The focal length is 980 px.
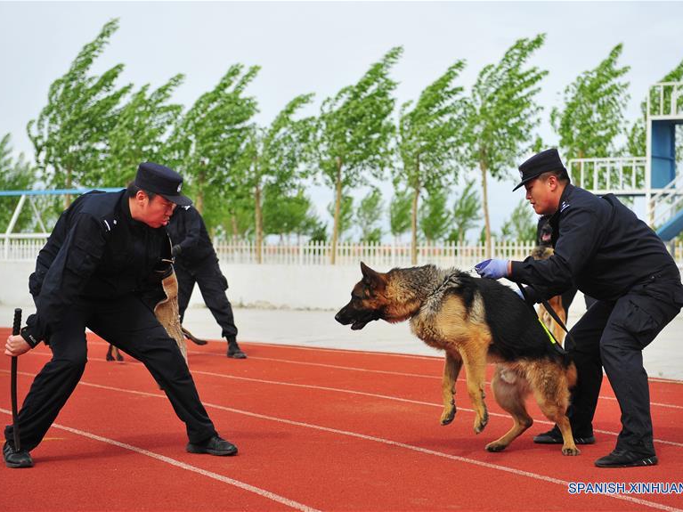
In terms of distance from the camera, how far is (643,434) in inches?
253

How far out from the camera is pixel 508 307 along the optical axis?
6.88 m

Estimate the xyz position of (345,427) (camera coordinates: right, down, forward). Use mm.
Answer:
(36, 1403, 8008)

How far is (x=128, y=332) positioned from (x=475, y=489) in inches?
101

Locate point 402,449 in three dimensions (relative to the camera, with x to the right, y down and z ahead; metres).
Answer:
(0.44, 1.39, 7.07)

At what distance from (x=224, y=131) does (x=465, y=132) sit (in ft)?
31.2

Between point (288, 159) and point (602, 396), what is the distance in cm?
2494

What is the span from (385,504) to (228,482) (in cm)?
106

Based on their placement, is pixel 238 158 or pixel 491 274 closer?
pixel 491 274

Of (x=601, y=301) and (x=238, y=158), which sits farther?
(x=238, y=158)

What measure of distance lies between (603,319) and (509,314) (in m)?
0.80

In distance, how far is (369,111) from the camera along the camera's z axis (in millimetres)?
31712

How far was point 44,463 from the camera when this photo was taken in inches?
258

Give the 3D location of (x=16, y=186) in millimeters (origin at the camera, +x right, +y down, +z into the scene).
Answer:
(-18860, -4031, 57102)

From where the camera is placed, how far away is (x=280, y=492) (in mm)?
5703

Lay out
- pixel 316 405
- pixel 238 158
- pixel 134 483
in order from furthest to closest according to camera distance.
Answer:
pixel 238 158, pixel 316 405, pixel 134 483

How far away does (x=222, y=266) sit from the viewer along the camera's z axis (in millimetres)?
28656

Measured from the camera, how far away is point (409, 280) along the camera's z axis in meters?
7.07

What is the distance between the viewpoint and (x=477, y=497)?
18.4ft

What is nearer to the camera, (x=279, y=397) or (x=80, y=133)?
(x=279, y=397)

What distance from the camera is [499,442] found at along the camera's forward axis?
696 centimetres

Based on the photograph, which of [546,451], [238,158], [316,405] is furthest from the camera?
[238,158]

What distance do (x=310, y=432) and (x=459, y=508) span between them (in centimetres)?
263
